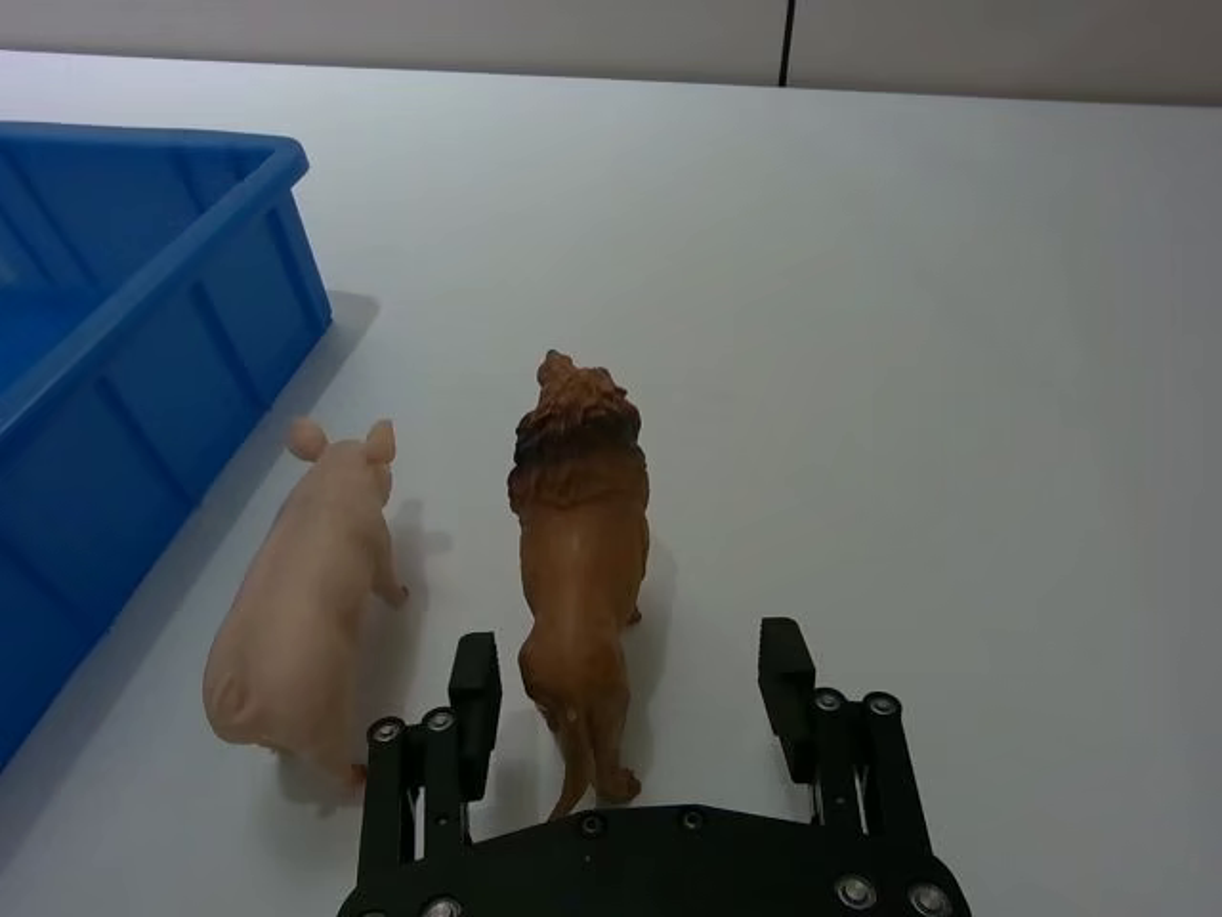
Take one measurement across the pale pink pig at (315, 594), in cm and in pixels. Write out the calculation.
Real span ≈ 7.8 cm
Endpoints: (275, 752), (355, 441)
Span in pixels = √((355 - 275)² + (752 - 441)²) = 321 px
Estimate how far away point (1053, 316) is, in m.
0.29
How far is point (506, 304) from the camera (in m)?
0.31
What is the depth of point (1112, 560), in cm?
21.2
